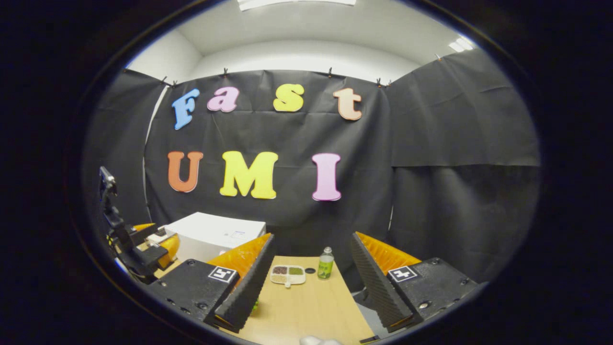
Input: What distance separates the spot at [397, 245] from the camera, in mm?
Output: about 764 millimeters
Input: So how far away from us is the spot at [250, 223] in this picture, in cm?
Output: about 69.9 centimeters
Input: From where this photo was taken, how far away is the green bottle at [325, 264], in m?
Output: about 0.546 meters
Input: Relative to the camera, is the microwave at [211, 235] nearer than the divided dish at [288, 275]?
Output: yes
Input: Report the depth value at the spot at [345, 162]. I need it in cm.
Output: about 91.2 centimeters
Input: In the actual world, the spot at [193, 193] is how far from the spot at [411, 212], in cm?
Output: about 138.9 centimeters
